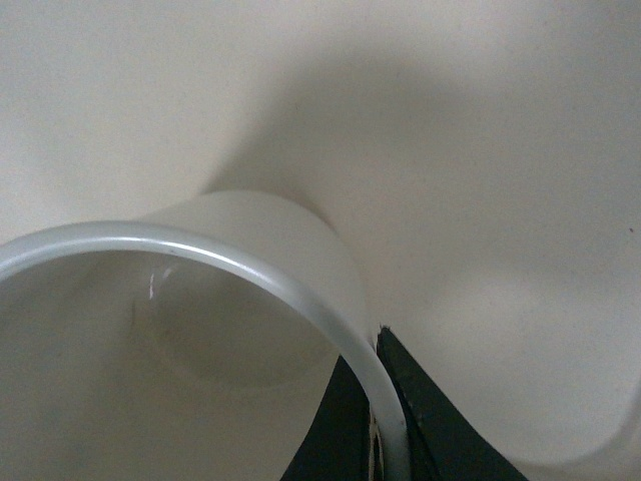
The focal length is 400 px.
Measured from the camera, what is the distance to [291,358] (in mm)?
152

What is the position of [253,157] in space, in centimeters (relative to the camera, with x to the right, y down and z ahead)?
(-2.5, -3.2, 14.6)

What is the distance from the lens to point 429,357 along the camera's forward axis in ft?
0.488

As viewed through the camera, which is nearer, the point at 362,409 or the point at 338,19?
the point at 362,409

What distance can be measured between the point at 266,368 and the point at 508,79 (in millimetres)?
131

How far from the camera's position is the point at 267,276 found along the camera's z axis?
0.062 metres

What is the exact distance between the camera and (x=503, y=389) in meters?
0.146

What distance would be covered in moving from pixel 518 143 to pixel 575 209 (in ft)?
0.094

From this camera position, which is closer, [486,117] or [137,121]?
[486,117]

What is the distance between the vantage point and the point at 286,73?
0.139 metres

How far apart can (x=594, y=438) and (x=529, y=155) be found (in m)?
0.104

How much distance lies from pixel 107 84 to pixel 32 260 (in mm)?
114

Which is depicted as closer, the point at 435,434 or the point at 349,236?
the point at 435,434

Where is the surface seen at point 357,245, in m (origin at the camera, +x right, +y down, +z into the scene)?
(0.013, 0.000, 0.145)

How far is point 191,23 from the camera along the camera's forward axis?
5.60 inches

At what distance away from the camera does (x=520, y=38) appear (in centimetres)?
12.3

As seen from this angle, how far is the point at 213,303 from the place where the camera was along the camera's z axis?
0.498ft
